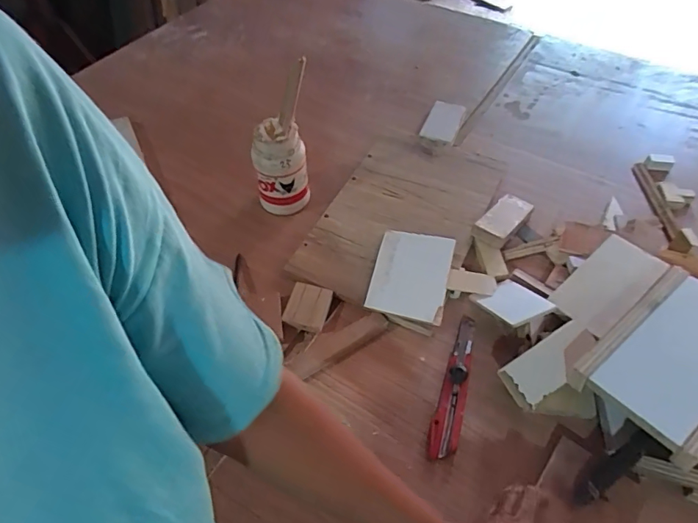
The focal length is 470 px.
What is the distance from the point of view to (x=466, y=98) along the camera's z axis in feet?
3.220

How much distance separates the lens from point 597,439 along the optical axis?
0.534m

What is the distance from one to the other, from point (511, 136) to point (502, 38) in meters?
0.397

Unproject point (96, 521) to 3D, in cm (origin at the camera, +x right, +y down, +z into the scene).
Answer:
(-10.4, 10.7, 19.4)

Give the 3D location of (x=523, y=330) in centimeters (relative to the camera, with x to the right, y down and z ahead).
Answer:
(21.6, 8.5, 58.2)

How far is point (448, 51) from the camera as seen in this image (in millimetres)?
1116

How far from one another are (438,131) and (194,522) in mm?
777

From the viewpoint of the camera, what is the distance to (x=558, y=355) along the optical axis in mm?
551

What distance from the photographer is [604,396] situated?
0.497m

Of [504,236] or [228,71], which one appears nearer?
[504,236]

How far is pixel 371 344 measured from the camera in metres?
0.609

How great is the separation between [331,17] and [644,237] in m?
0.982

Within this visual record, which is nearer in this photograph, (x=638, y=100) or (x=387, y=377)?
(x=387, y=377)

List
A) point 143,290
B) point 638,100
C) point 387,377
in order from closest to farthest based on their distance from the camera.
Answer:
point 143,290 → point 387,377 → point 638,100

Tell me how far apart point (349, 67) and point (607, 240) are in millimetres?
699

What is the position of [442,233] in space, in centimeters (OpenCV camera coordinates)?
(14.1, -4.3, 70.7)

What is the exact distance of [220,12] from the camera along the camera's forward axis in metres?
1.263

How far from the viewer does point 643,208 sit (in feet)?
2.468

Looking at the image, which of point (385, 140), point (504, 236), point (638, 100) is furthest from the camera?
point (638, 100)

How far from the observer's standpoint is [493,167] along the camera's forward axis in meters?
0.812

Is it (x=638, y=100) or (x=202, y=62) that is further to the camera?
(x=202, y=62)

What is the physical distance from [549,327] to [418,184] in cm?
31.3

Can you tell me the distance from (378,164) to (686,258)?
0.474m
